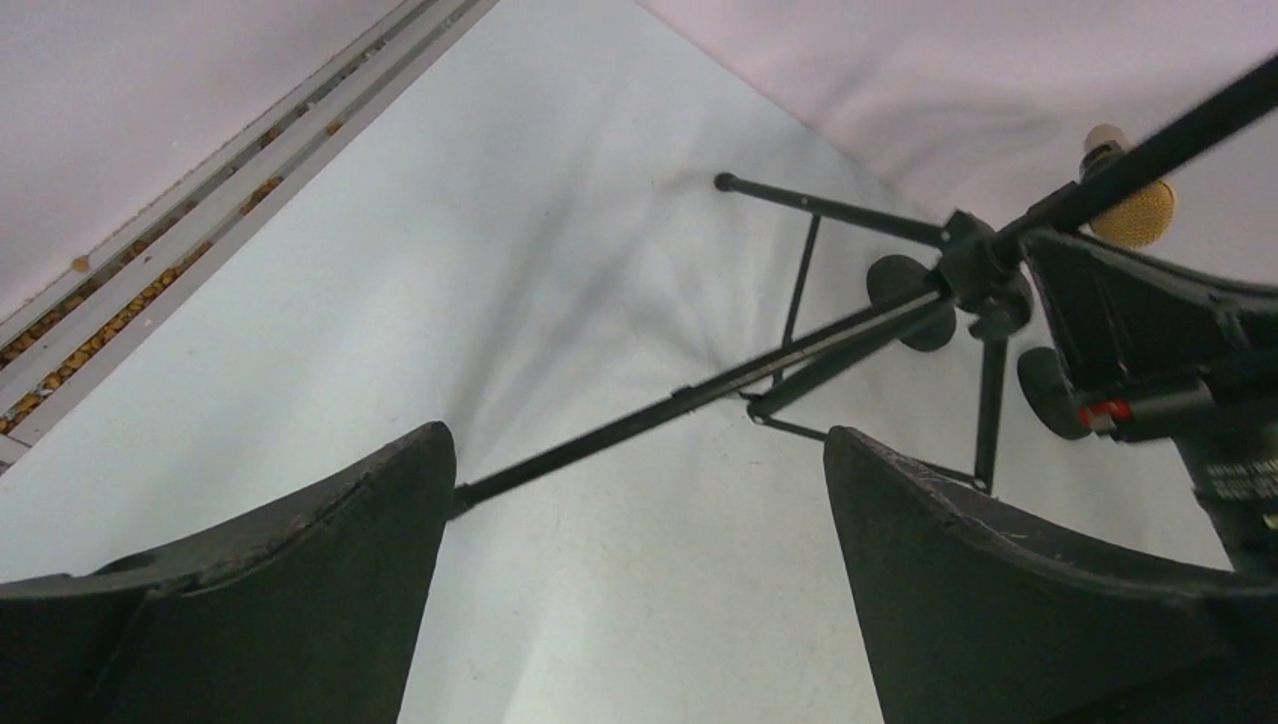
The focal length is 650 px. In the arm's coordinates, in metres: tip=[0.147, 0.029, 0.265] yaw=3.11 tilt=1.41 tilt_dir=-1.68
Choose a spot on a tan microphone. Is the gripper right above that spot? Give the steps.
Tan microphone: pixel (1134, 225)
Spot straight below the gripper: (431, 608)
Offset right in the picture ≈ 0.376 m
Offset up in the picture ≈ 0.227 m
Picture right, in the arm's axes = (cos(yaw), sin(yaw)) = (cos(3.11), sin(3.11)) = (-1.000, 0.032)
Picture up, in the arm's axes = (-sin(yaw), cos(yaw)) = (-0.032, -1.000)
Move = offset right · picture right + offset up · picture up = 0.376 · (-1.000, 0.032) + 0.227 · (-0.032, -1.000) = (-0.383, -0.215) m
New position = tip + move = (0.147, 0.029) + (-0.383, -0.215) = (-0.236, -0.186) m
Distance to move = √((-0.383)² + (-0.215)²) = 0.439 m
Lined up (within 0.02 m)? 0.439 ≥ 0.02, so no
